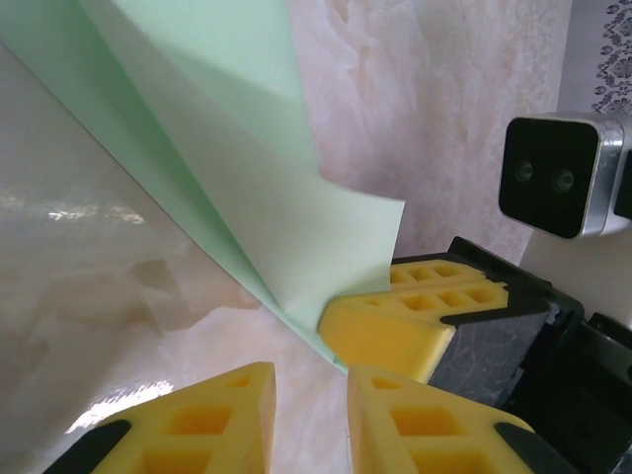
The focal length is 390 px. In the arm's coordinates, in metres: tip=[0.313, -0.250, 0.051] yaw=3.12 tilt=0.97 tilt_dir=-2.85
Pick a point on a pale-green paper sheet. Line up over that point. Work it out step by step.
Pale-green paper sheet: at (194, 103)
Where the gripper would land: (211, 340)
Gap right in the picture ≈ -0.002 m
Gap up in the picture ≈ 0.067 m
Picture right, in the arm's axes = (cos(yaw), sin(yaw)) = (cos(3.12), sin(3.12)) = (-1.000, 0.022)
Picture up, in the arm's axes = (-sin(yaw), cos(yaw)) = (-0.022, -1.000)
Move = gap right × picture right + gap up × picture up = -0.002 × (-1.000, 0.022) + 0.067 × (-0.022, -1.000) = (0.001, -0.067) m
Target = tip + move = (0.313, -0.250) + (0.001, -0.067) = (0.314, -0.317) m
Length of the move = √(0.001² + (-0.067)²) = 0.067 m
Lined up already (within 0.02 m)? 0.067 ≥ 0.02, so no
